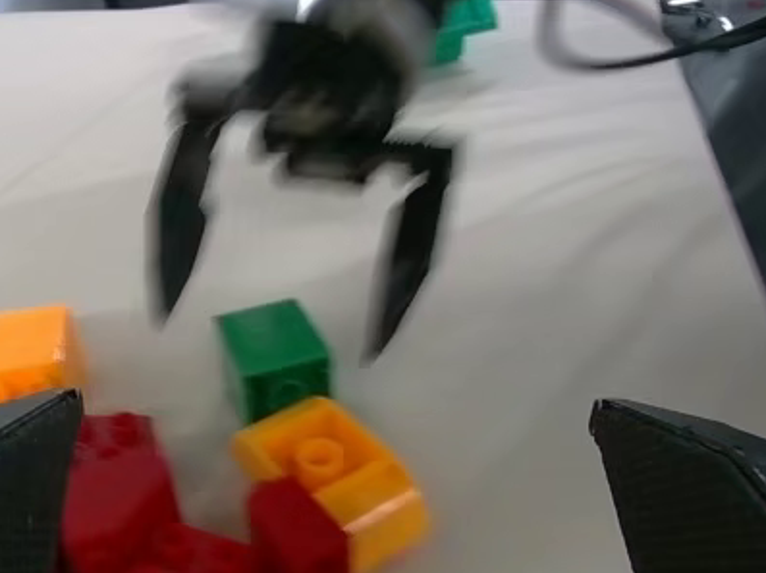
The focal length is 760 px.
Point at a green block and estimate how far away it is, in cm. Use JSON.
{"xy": [278, 363], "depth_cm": 24.6}
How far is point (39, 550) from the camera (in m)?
0.09
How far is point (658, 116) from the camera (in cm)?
45.3
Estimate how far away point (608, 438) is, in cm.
10.1
